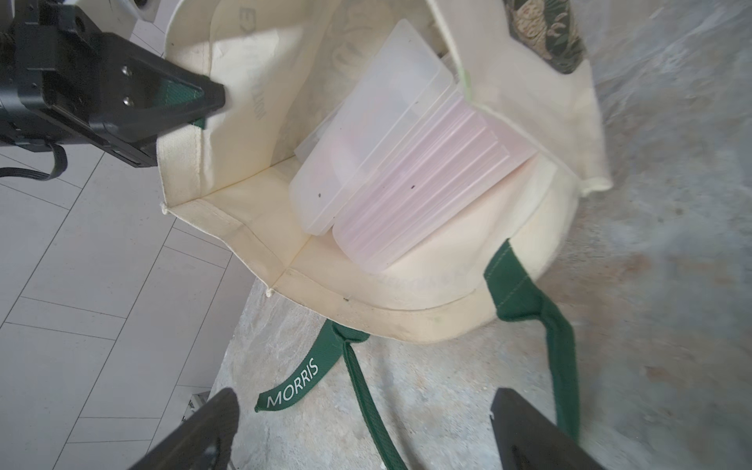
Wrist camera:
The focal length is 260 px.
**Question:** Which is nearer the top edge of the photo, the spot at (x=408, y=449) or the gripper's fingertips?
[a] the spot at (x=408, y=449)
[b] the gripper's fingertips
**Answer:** [b]

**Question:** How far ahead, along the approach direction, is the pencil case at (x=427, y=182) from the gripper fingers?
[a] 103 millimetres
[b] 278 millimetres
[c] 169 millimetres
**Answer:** [c]

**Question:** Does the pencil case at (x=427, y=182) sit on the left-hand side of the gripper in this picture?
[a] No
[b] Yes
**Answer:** [a]

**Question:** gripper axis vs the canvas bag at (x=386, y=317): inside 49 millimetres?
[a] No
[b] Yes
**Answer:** [a]

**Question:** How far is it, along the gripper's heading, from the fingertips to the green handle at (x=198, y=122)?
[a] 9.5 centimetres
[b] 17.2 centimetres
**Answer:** [b]

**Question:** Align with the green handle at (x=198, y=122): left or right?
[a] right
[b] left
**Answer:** [b]

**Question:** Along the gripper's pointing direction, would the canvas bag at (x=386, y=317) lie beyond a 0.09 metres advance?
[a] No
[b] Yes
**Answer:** [b]

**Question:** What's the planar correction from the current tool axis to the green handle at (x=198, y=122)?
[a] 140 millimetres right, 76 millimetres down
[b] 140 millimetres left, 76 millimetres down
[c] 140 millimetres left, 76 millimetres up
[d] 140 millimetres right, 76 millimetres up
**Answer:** [c]

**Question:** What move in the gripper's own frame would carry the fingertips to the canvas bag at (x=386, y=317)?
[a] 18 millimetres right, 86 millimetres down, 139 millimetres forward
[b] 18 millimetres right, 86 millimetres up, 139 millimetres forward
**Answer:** [a]

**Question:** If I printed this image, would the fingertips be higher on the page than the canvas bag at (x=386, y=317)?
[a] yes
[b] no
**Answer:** [b]

